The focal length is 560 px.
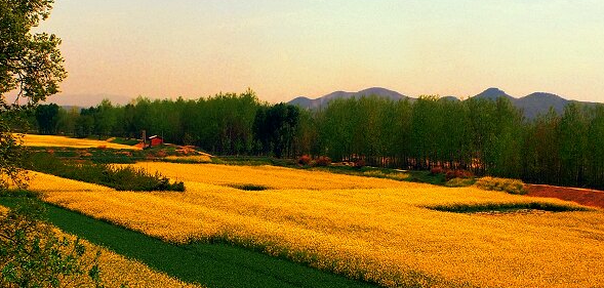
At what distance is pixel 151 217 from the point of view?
33094mm

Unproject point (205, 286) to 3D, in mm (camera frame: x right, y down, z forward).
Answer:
(-3478, 5106, 19739)

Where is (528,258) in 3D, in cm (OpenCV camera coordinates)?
(1054, 542, 2775)

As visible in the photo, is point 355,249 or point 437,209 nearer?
point 355,249

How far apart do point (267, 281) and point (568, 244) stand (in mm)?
19363

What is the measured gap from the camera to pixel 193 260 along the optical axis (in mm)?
23624

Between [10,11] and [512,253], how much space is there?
25336 millimetres

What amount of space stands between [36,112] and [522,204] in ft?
154

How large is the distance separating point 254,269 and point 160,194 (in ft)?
80.7

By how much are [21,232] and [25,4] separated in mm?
5924

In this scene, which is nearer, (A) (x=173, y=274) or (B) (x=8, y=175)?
(B) (x=8, y=175)

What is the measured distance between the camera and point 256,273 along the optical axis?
73.5 ft

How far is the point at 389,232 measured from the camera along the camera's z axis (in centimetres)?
3285

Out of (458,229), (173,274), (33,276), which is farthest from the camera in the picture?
(458,229)

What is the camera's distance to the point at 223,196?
1787 inches

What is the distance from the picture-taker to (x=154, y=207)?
37386 mm

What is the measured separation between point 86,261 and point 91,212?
46.6 feet

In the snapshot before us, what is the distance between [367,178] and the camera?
7431 centimetres

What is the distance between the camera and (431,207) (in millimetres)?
47207

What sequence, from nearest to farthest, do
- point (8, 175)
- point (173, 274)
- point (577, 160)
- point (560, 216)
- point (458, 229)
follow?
point (8, 175) < point (173, 274) < point (458, 229) < point (560, 216) < point (577, 160)

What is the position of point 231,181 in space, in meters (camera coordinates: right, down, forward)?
(-7.85, 4.16, 60.72)

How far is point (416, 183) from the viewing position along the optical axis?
2808 inches

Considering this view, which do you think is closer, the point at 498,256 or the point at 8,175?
the point at 8,175
